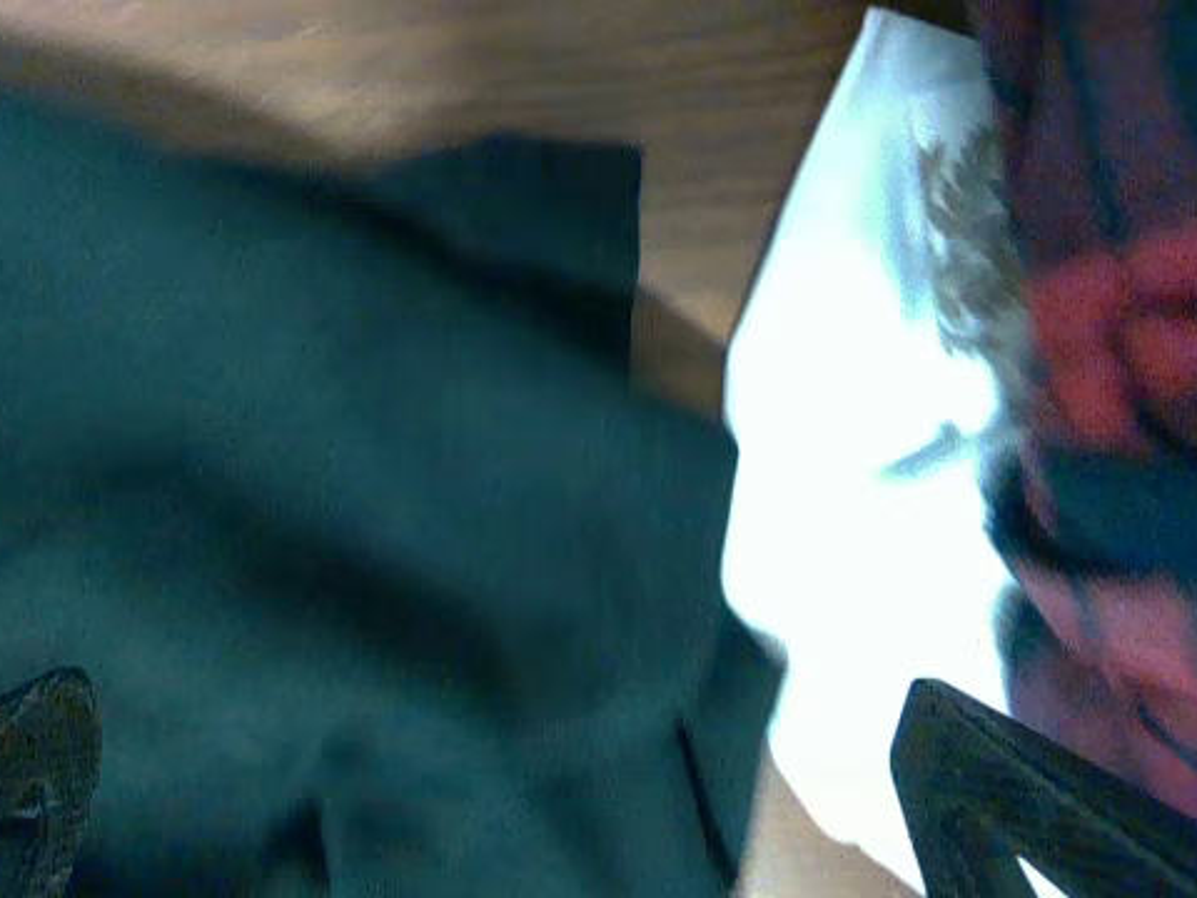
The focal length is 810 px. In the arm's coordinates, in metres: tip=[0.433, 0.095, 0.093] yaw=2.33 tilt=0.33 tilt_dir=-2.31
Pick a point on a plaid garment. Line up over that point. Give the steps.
Plaid garment: pixel (1145, 502)
Where the gripper would land: (505, 545)
Gap right in the image ~ 0.106 m
Gap up in the image ~ 0.023 m
Image right, in the arm's axes = (cos(yaw), sin(yaw)) = (cos(2.33), sin(2.33)) = (-0.688, 0.725)
Image up, in the arm's axes = (-sin(yaw), cos(yaw)) = (-0.725, -0.688)
Move = gap right * image right + gap up * image up = 0.106 * (-0.688, 0.725) + 0.023 * (-0.725, -0.688) = (-0.090, 0.061) m
New position = tip + move = (0.433, 0.095) + (-0.090, 0.061) = (0.343, 0.156) m
Length of the move = sqrt((-0.090)**2 + 0.061**2) = 0.109 m
Lined up before moving (within 0.02 m)? 0.109 >= 0.02, so no
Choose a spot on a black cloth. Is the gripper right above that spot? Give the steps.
Black cloth: pixel (183, 425)
Where the gripper would land: (505, 545)
Gap right in the image ~ -0.078 m
Gap up in the image ~ 0.028 m
Image right, in the arm's axes = (cos(yaw), sin(yaw)) = (cos(2.33), sin(2.33)) = (-0.688, 0.725)
Image up, in the arm's axes = (-sin(yaw), cos(yaw)) = (-0.725, -0.688)
Move = gap right * image right + gap up * image up = -0.078 * (-0.688, 0.725) + 0.028 * (-0.725, -0.688) = (0.033, -0.076) m
New position = tip + move = (0.433, 0.095) + (0.033, -0.076) = (0.466, 0.019) m
Length of the move = sqrt(0.033**2 + (-0.076)**2) = 0.083 m
Lined up (within 0.02 m)? 0.083 >= 0.02, so no
